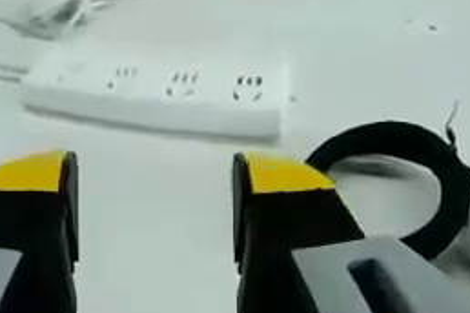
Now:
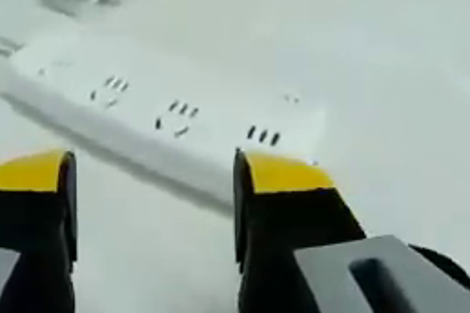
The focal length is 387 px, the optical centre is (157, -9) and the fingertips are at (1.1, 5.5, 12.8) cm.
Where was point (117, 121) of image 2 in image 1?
[134, 98]
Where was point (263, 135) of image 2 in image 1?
[249, 80]
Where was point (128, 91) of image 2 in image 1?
[138, 75]
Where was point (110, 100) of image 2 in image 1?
[125, 85]
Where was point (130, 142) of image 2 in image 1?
[149, 112]
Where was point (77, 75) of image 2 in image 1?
[91, 74]
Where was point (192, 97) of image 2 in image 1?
[189, 68]
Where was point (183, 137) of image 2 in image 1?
[189, 97]
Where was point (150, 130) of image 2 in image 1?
[163, 97]
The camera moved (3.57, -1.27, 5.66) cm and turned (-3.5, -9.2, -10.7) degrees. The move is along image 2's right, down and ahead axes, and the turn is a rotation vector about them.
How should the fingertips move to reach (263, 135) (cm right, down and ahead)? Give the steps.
Match in image 1: (249, 80)
Lens distortion: too large to triangulate
Estimated depth ≈ 16.9 cm
Right of the camera ≈ 5.0 cm
Down from the camera ≈ 6.8 cm
From the fingertips = (right, down, depth) - fingertips = (5.0, 6.8, 16.9) - (1.1, 5.5, 12.8) = (3.9, 1.3, 4.1) cm
Is that point where the fingertips would close? no
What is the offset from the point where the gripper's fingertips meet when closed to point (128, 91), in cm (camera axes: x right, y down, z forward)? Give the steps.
Match in image 1: (138, 75)
Lens distortion: small
With the camera's turn undone = (138, 75) rotated by (3.5, 9.2, 10.7) degrees = (187, 52)
Disparity in x = 187 - 128 = 59 px
Pixels from centre = 187 - 157 = 30 px
Depth = (focal length * move right - pixels from centre * move ahead) / disparity = (387 * 3.57 - 30 * 5.66) / 59 = (1381.59 - 169.8) / 59 = 1211.79 / 59 = 20.5 cm
Right of the camera ≈ -1.6 cm
Down from the camera ≈ 5.5 cm
From the fingertips = (right, down, depth) - fingertips = (-1.6, 5.5, 20.5) - (1.1, 5.5, 12.8) = (-2.7, 0.0, 7.7) cm
Is that point where the fingertips would close? no
